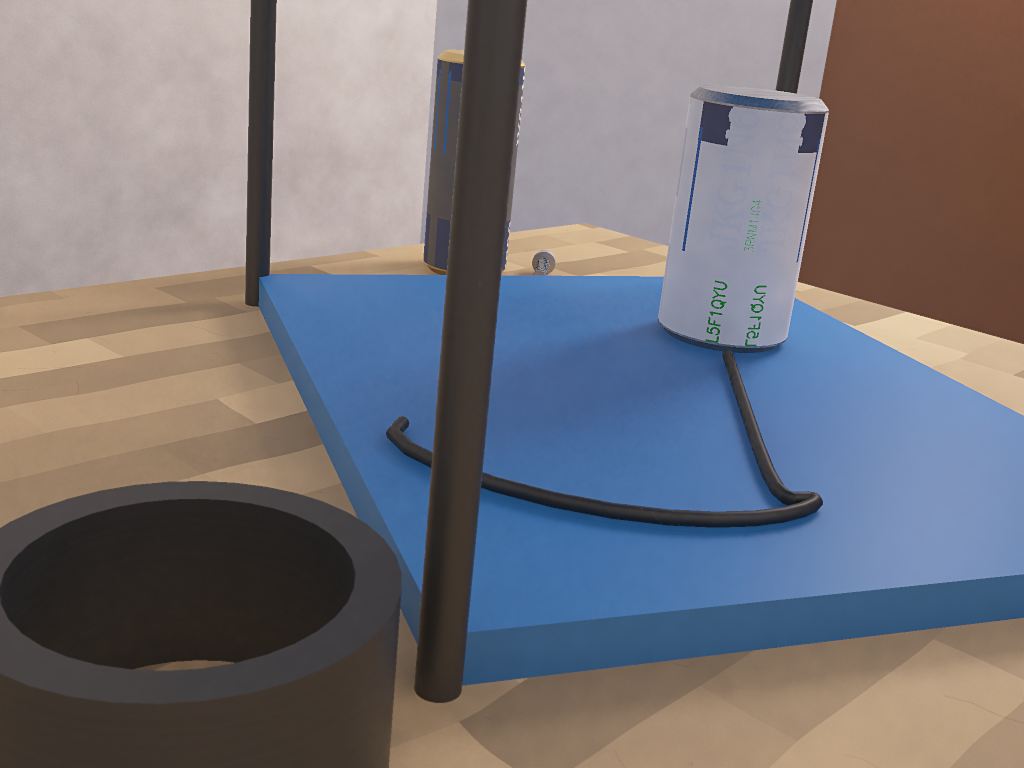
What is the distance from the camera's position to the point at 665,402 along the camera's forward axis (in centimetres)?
48.8

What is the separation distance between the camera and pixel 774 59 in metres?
3.095

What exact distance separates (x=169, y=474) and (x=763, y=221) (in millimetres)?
293

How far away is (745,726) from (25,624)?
0.182m

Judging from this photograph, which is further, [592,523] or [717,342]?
[717,342]

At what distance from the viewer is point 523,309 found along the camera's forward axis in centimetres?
60.3

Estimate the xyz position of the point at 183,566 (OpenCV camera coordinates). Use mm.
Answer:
(-85, 47, 298)

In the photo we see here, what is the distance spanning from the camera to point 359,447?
1.353 feet

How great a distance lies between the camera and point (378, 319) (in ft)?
1.842

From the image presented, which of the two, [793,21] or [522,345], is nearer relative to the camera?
[522,345]

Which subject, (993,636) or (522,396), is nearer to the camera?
(993,636)

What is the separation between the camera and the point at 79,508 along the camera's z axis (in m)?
0.282

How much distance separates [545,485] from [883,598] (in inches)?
4.56

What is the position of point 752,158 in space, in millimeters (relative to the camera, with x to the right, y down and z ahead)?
(111, -104, 531)

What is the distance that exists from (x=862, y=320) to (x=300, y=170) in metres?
0.480

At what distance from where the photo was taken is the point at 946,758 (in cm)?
30.0

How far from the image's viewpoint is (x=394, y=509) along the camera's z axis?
36.8cm
